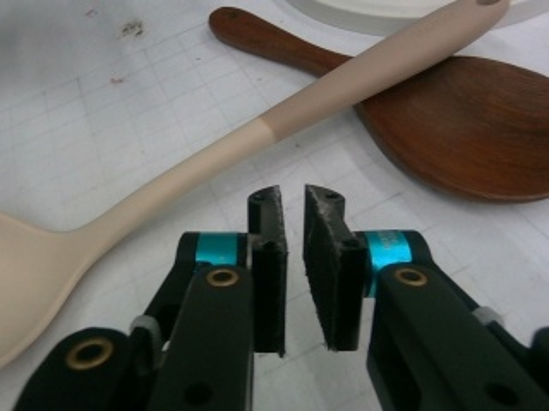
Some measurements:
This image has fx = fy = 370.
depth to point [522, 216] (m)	0.15
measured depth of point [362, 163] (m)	0.17
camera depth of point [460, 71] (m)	0.18
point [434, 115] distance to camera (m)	0.17
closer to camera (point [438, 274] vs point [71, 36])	point [438, 274]
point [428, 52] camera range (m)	0.17
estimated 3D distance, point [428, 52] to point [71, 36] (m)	0.25
